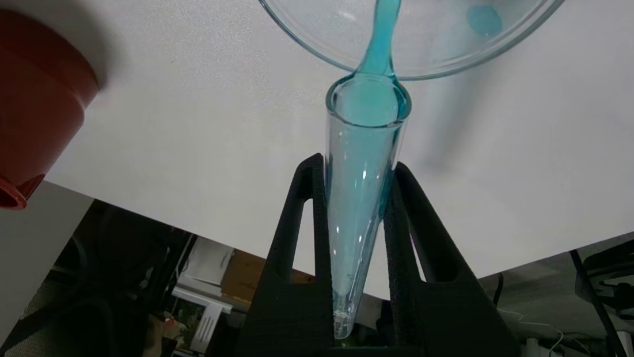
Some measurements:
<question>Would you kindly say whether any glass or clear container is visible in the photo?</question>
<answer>Yes</answer>
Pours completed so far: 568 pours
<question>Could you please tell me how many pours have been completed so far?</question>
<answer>So far, 568 pours have been completed.</answer>
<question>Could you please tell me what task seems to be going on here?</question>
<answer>Pouring liquid between containers</answer>
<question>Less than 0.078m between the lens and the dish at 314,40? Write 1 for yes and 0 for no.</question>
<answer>0</answer>
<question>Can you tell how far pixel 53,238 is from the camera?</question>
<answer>0.761m.</answer>
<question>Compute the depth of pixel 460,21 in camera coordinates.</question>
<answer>0.148m.</answer>
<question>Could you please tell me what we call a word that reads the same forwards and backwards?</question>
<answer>A palindrome</answer>
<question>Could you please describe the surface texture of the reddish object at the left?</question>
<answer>Smooth and plain</answer>
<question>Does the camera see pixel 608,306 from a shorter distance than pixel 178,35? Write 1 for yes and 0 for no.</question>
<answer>0</answer>
